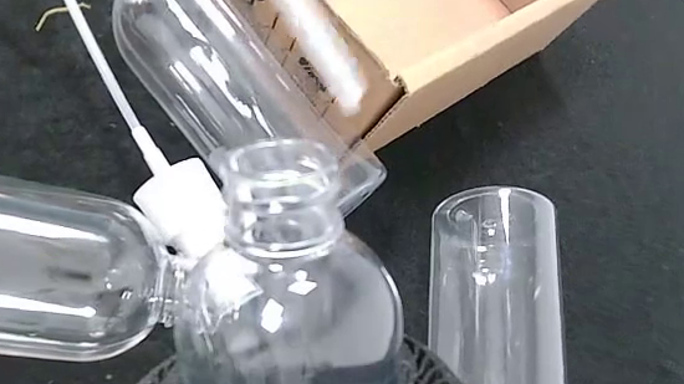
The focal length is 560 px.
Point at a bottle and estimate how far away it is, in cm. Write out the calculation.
Pixel: (195, 52)
Edge pixels: (185, 135), (272, 55)
Size in pixels = sqrt((272 - 185)^2 + (135 - 55)^2) = 118 px
Physical size ≈ 3.4 cm
Depth = focal length * physical size / size in pixels = 560 * 3.4 / 118 = 16.1 cm
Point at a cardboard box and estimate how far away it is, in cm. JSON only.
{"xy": [430, 39], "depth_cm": 23.2}
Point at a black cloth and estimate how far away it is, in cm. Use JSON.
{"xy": [601, 123], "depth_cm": 26.3}
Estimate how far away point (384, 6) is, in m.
0.228
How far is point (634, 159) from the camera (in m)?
0.265
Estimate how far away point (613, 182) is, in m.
0.254
